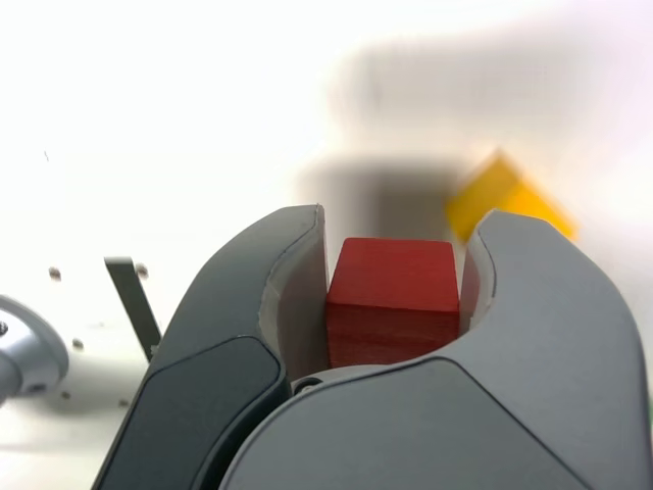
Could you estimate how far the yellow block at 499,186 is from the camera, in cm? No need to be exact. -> 19 cm
